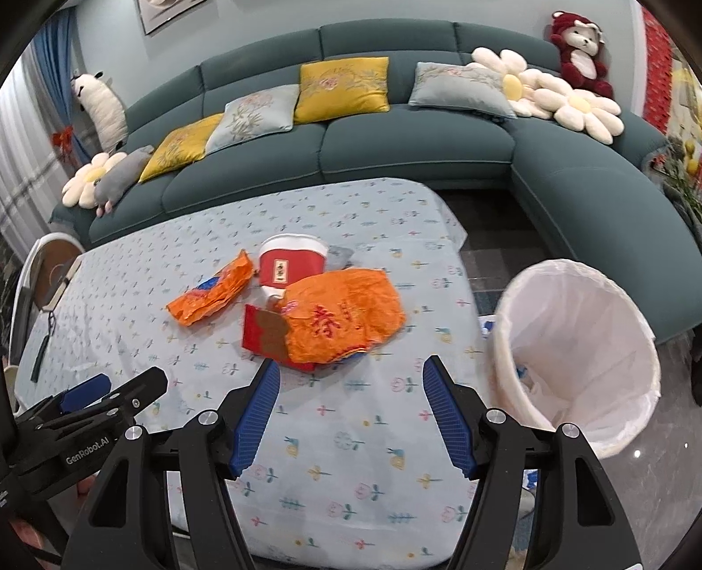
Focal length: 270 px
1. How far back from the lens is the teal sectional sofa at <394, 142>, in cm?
around 81.6 cm
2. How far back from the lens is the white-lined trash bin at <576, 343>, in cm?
around 32.0 cm
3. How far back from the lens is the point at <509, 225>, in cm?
around 101.5 cm
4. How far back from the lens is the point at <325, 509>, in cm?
around 17.8 cm
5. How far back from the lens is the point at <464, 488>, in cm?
around 17.1 cm
